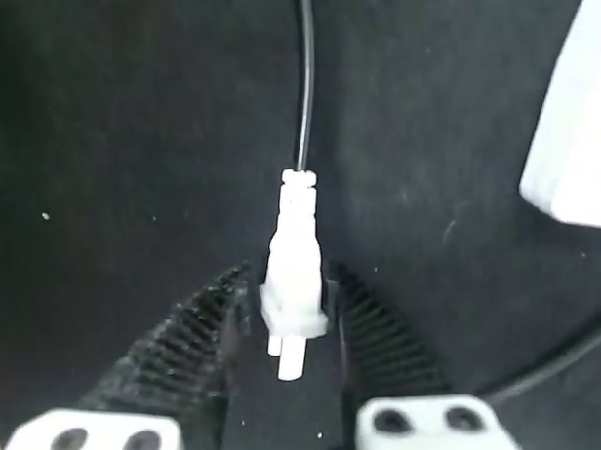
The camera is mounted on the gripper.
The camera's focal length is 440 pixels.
larger camera distance the surface at column 410, row 87 or the surface at column 125, row 266	The surface at column 125, row 266
estimated depth of the small white two-prong plug at pixel column 294, row 240	0.113 metres
farther from camera (the surface at column 437, row 266 vs the surface at column 354, row 338)	The surface at column 437, row 266
camera depth of the surface at column 393, row 437	0.075 metres
